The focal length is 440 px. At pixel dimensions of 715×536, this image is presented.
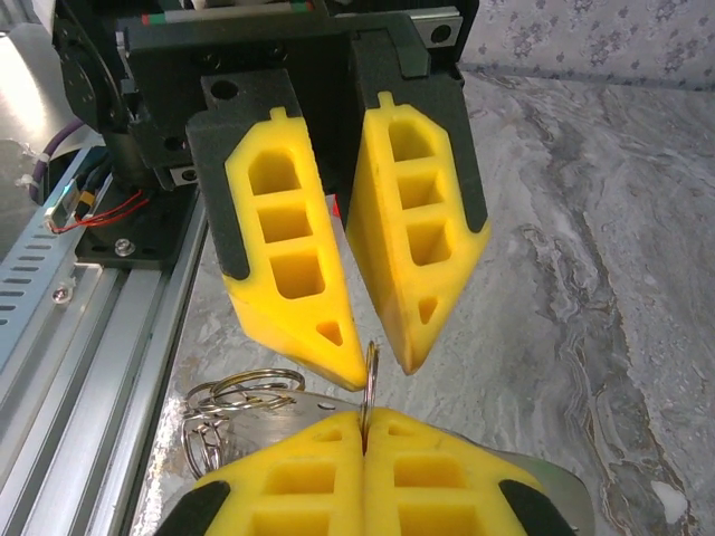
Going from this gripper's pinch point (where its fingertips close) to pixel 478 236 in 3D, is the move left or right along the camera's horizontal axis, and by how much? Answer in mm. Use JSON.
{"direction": "right", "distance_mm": 28}

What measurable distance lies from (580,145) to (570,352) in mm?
288

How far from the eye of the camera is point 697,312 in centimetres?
34.1

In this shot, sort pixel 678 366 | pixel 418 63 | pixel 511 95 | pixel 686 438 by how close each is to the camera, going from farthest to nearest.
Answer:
pixel 511 95, pixel 678 366, pixel 686 438, pixel 418 63

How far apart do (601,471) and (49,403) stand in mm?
323

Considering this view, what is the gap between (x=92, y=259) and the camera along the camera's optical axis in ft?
1.02

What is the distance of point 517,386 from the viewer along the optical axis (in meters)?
0.28

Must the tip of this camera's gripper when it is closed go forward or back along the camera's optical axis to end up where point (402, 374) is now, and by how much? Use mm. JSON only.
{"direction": "forward", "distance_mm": 188}

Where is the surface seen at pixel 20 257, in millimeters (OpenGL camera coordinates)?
(-245, 8, -313)

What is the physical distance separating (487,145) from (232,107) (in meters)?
0.42

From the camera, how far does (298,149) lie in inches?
3.85

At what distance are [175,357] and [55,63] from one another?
43.2 cm

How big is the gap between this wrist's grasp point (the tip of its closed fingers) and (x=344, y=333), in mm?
22

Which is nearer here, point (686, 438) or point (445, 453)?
point (445, 453)

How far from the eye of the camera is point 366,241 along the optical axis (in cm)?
12.1

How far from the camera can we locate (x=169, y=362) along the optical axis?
10.91 inches

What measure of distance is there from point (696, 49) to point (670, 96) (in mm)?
96

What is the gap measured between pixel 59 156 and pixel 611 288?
1.608ft

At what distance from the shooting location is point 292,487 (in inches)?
2.88

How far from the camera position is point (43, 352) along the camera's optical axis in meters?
0.27

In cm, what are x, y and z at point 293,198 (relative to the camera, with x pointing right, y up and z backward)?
(-1.4, 1.5, -9.6)

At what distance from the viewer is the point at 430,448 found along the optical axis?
73 mm

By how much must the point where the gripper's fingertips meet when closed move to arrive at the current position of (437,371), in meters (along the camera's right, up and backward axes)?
(0.050, -0.032, -0.193)

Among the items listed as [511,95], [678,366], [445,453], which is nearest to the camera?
[445,453]

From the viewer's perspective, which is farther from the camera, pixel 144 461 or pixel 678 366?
pixel 678 366

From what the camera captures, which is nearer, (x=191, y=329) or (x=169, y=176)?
(x=169, y=176)

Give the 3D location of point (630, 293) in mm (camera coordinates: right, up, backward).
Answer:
(218, -20, -348)
